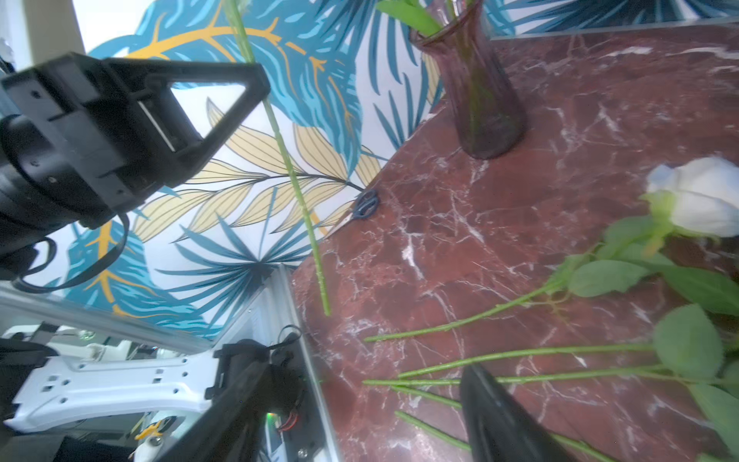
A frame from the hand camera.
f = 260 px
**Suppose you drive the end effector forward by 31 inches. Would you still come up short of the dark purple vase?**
No.

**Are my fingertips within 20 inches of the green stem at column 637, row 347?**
Yes.

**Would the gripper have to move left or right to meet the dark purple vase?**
Right.

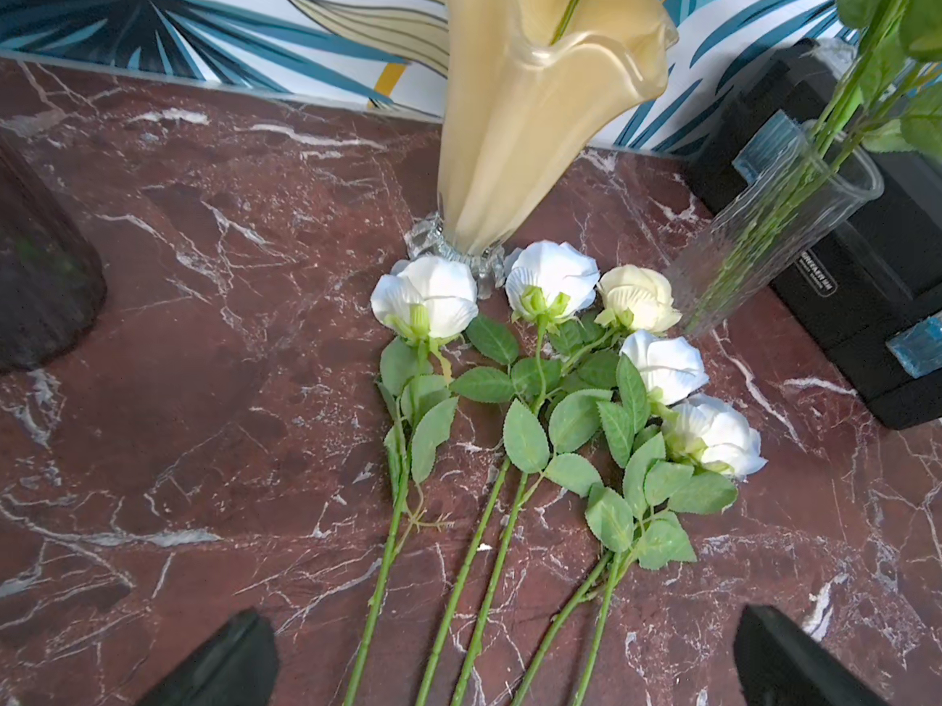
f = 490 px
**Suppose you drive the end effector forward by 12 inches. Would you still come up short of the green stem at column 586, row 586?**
No.

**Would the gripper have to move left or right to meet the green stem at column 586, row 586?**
Right.

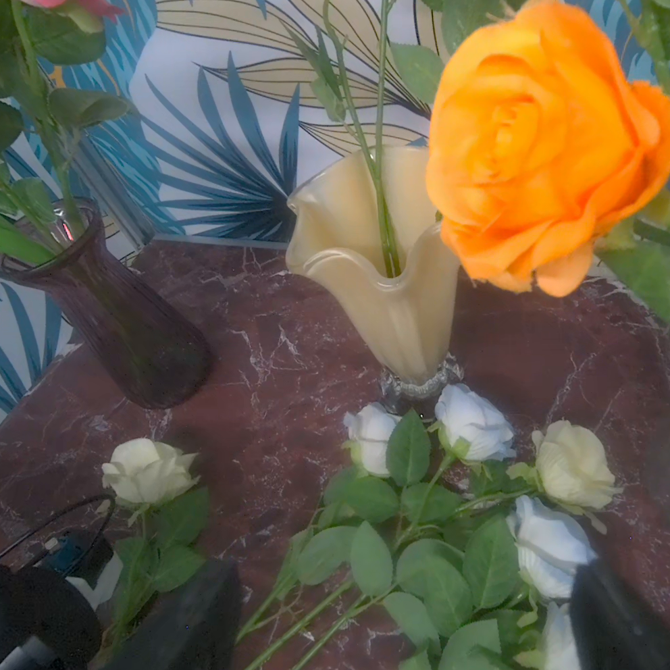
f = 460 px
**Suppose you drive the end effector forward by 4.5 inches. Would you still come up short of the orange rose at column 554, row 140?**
No.

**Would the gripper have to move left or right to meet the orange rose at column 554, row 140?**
Right.

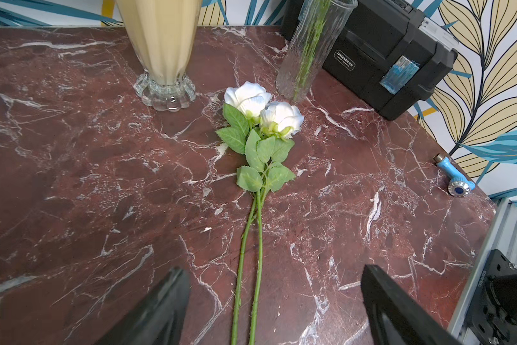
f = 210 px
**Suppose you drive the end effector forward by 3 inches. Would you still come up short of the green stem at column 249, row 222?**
Yes.

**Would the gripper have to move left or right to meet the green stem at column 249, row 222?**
Left.

